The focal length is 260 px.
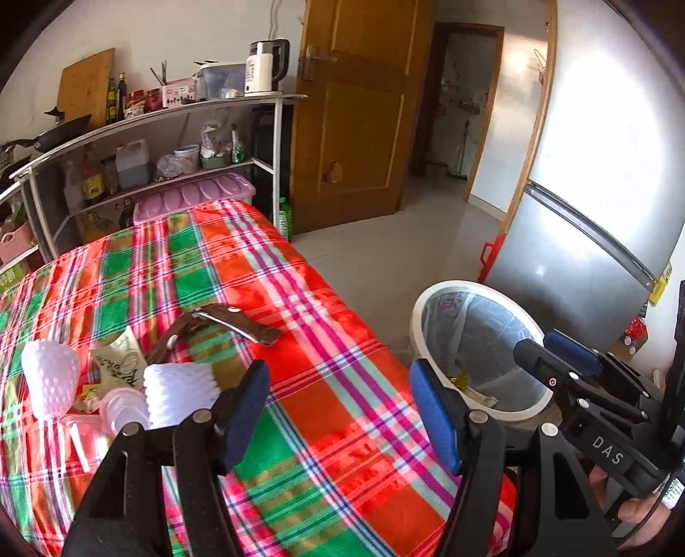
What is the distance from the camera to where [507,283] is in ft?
2.236

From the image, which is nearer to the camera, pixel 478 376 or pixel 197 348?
pixel 197 348

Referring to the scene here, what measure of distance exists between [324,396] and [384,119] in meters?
1.440

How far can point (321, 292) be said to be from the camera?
278 mm

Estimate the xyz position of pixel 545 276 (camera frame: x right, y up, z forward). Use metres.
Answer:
(0.570, 0.051, 0.563)

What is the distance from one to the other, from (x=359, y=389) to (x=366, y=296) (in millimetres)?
886

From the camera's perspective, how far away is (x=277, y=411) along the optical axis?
0.575ft

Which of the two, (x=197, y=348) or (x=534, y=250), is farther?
(x=534, y=250)

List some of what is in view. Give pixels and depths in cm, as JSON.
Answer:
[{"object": "open doorway", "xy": [467, 112], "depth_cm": 258.8}, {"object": "bench", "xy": [321, 386], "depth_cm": 19.6}]

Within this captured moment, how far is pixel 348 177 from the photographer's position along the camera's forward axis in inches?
51.25

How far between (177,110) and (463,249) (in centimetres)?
165.2

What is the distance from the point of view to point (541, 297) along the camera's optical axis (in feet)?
1.926

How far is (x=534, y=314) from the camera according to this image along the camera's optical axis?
61.8 cm

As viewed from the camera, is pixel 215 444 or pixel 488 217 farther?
pixel 488 217

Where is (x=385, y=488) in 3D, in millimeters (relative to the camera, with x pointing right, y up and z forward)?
(31, -128, 139)

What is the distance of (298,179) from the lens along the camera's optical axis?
115.2cm

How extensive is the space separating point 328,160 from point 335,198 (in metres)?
0.224

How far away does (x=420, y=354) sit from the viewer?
278mm
